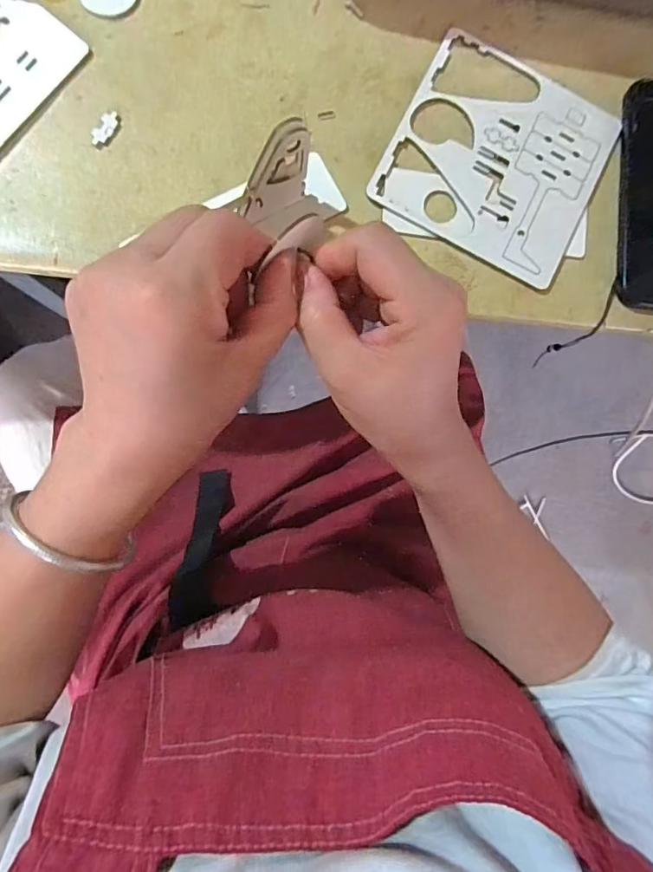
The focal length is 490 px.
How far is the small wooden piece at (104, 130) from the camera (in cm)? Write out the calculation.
Endpoints: (117, 113), (93, 146)
Actual size ≈ 2.7 cm
Size in pixels = √((117 - 93)² + (146 - 113)²) = 41 px
Depth = focal length · actual size / size in pixels = 490 · 2.7 / 41 = 32.3 cm
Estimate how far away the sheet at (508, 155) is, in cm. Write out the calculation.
Endpoints: (402, 117), (587, 210)
Actual size ≈ 14.5 cm
Size in pixels = √((587 - 402)² + (210 - 117)²) = 207 px
Depth = focal length · actual size / size in pixels = 490 · 14.5 / 207 = 34.3 cm
